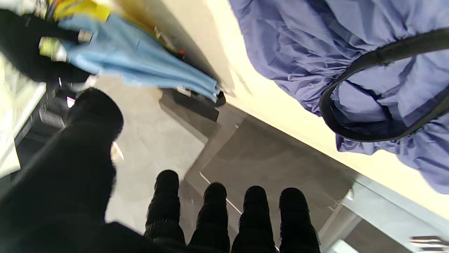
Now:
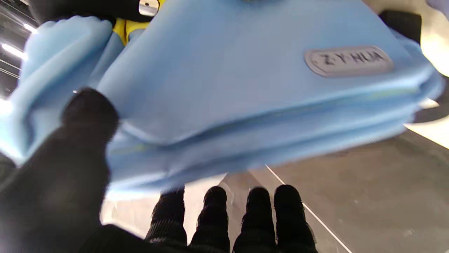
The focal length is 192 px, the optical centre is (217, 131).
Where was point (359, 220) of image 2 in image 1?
[275, 211]
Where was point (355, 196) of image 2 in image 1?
[271, 192]
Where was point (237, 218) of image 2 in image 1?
[185, 228]
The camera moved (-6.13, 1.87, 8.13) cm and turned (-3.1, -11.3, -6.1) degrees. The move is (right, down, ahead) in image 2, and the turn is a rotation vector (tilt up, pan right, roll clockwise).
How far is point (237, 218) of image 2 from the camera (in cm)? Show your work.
Match in image 1: (185, 228)
Lens distortion: small
With the camera's turn undone = (185, 228) rotated by (3.1, 11.3, 6.1) degrees = (214, 212)
Disparity in x = 214 - 237 = -23 px
Pixels from centre = 214 - 217 = -3 px
Depth = (focal length * move right - pixels from centre * move ahead) / disparity = (192 * (-6.13) - (-3) * 8.13) / (-23) = (-1176.96 - (-24.39)) / (-23) = -1152.57 / (-23) = 50.1 cm
